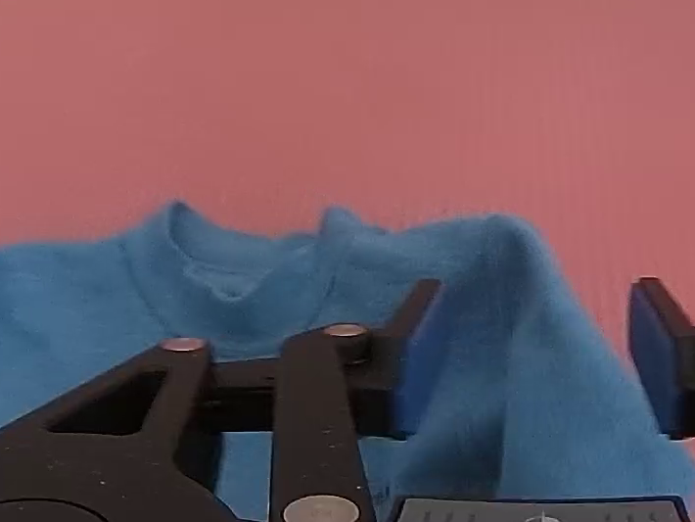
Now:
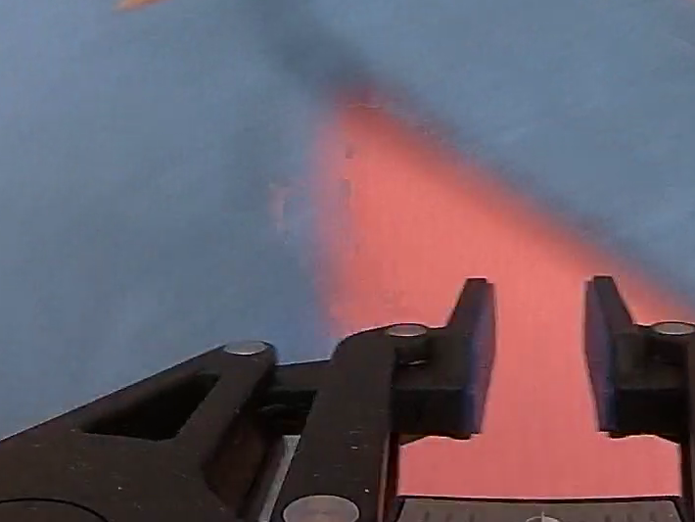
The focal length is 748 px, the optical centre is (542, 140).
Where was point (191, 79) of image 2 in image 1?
out of view
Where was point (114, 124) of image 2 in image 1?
out of view
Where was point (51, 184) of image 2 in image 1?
out of view
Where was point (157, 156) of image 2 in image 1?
out of view
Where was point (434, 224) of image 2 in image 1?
out of view
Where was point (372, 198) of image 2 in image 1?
out of view
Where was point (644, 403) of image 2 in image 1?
on the gripper
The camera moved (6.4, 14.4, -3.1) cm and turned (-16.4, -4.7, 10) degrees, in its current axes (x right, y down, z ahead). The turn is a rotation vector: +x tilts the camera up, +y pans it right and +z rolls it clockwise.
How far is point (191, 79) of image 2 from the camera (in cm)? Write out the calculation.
In image 1: out of view, so can't triangulate
Depth: about 27.5 cm
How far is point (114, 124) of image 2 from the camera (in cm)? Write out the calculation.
In image 1: out of view, so can't triangulate
Depth: about 27.6 cm
